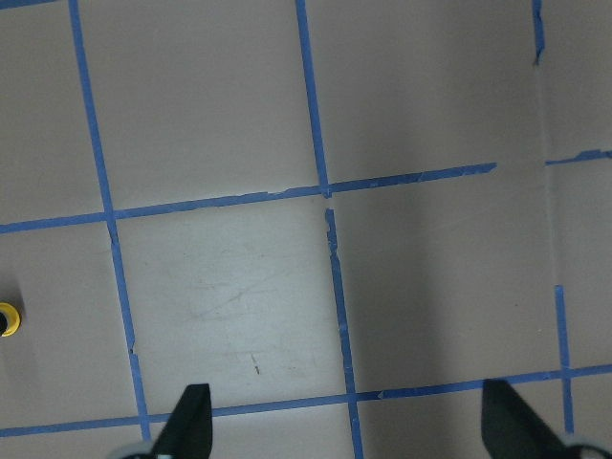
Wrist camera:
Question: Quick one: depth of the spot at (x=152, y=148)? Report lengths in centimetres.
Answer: It's about 48.8 cm away.

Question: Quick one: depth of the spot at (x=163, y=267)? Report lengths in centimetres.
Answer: It's about 50.5 cm away.

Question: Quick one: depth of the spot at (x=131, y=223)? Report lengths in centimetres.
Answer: It's about 50.0 cm away.

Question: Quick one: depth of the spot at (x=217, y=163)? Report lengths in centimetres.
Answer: It's about 48.7 cm away.

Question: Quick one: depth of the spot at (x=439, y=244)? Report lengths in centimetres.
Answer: It's about 48.6 cm away.

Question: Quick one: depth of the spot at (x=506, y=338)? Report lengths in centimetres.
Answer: It's about 49.6 cm away.

